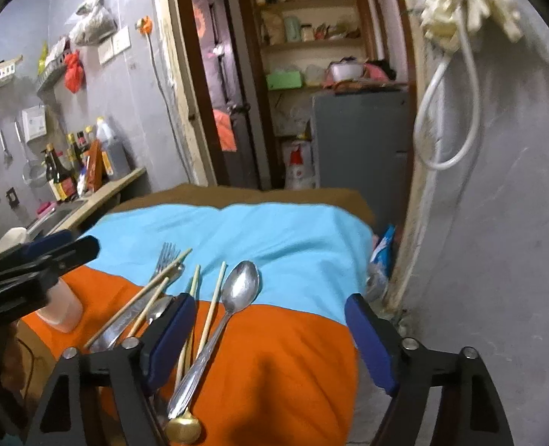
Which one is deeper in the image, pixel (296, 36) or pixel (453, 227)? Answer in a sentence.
Depth comparison of pixel (453, 227) and pixel (296, 36): the farther is pixel (296, 36).
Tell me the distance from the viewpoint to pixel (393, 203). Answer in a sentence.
From the viewpoint of this photo, pixel (393, 203) is 1016 millimetres away.
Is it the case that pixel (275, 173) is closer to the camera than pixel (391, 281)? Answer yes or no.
no
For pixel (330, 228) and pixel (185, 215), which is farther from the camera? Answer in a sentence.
Of pixel (330, 228) and pixel (185, 215), the more remote from the camera is pixel (185, 215).
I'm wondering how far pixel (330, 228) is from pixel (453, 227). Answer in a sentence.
The distance from pixel (453, 227) to pixel (330, 228) is 584 millimetres.
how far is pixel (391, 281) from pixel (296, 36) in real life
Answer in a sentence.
The distance from pixel (296, 36) to pixel (391, 281) is 1757 millimetres.
